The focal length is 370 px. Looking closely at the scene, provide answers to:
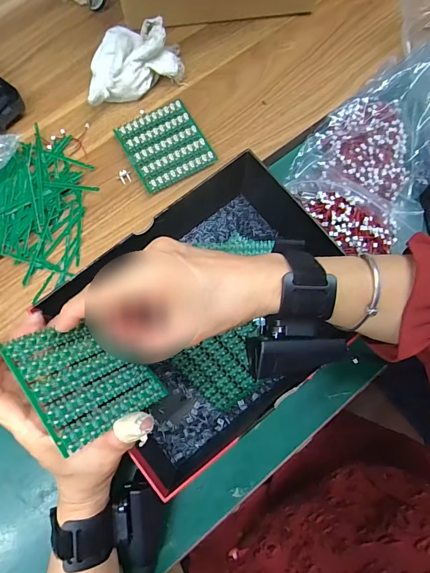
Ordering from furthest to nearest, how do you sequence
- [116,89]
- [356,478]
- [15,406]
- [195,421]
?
[116,89] > [195,421] > [356,478] > [15,406]

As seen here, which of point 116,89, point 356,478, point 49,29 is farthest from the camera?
point 49,29

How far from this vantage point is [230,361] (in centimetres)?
34.4

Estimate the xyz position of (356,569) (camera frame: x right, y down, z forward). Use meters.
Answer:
(0.086, 0.173, 0.226)

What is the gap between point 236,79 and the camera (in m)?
0.431

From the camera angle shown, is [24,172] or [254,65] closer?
[24,172]

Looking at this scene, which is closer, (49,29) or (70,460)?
(70,460)

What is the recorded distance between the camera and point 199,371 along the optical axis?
35.5 centimetres

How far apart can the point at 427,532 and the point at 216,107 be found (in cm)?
42.1

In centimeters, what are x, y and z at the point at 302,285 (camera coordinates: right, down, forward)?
(5.6, 0.0, 23.9)

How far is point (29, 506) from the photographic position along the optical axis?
1.139ft

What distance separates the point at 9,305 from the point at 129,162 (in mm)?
191

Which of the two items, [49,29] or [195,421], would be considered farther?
[49,29]

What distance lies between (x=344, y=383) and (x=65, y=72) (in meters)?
0.471

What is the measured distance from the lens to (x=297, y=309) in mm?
240

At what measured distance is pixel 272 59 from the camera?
0.438 meters

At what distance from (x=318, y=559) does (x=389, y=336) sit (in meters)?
0.162

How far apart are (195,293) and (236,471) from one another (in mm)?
221

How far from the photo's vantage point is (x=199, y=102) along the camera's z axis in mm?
422

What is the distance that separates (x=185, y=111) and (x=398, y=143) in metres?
0.240

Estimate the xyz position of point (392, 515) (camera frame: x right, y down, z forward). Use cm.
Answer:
(11.6, 15.0, 24.3)

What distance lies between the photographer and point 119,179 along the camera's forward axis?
1.301ft

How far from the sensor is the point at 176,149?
0.394 metres
